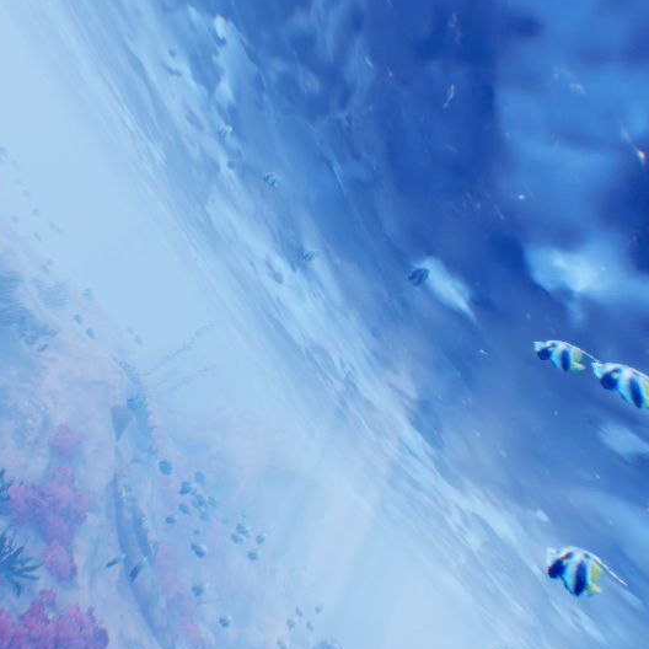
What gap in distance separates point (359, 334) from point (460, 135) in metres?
10.5

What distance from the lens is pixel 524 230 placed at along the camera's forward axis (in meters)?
7.68

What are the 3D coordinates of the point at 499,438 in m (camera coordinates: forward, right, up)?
(13.07, 5.66, -3.71)

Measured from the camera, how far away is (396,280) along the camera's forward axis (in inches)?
483

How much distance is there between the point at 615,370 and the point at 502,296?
4556mm

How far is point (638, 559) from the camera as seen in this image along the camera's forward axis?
438 inches

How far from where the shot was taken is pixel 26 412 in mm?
13729

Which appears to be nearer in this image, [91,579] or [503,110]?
[503,110]

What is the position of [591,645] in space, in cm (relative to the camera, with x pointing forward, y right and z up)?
(1756, 1158, -1400)

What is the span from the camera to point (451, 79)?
22.9 feet

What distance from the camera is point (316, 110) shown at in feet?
33.9

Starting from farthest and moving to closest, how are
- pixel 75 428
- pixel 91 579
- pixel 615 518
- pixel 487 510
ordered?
pixel 487 510 → pixel 75 428 → pixel 91 579 → pixel 615 518

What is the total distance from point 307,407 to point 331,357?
59.8ft

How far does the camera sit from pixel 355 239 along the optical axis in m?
12.7

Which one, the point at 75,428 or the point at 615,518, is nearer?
the point at 615,518

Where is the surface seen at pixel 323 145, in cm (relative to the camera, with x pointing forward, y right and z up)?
(1102, -5, 497)

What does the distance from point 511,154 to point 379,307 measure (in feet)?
25.5

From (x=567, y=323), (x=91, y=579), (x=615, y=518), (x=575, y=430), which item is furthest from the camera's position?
(x=91, y=579)

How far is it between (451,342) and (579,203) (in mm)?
5881

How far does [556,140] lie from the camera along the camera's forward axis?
6283 mm

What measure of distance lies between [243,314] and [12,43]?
186ft

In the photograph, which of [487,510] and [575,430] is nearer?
[575,430]

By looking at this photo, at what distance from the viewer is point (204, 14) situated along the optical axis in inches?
462
